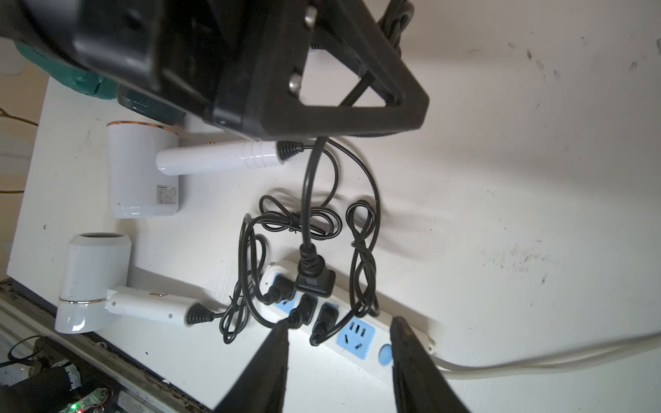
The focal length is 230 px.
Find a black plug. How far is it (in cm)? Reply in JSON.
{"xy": [327, 319], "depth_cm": 23.5}
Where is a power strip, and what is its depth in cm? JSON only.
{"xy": [361, 341], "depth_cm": 23.7}
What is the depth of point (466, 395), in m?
0.23
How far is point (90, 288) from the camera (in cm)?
31.4
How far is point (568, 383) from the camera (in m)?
0.21
